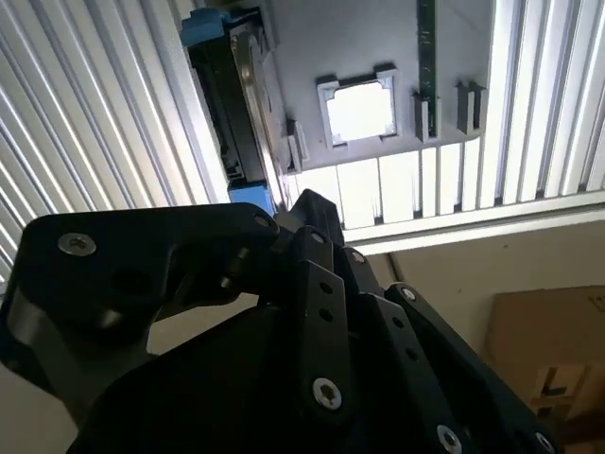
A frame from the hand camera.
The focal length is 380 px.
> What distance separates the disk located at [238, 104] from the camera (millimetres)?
166 mm.
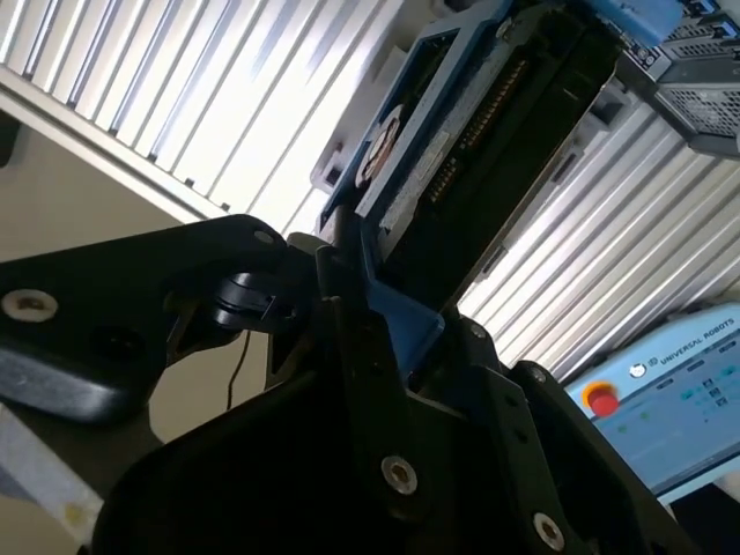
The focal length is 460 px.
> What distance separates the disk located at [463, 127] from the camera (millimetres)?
120 mm.
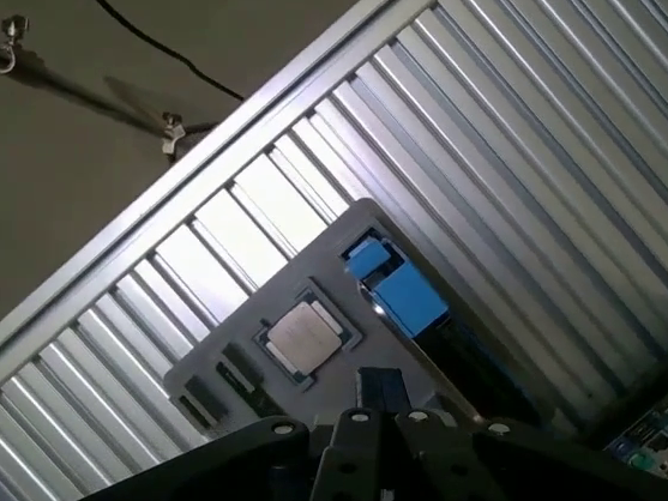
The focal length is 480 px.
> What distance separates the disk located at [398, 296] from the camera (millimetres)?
193 mm.
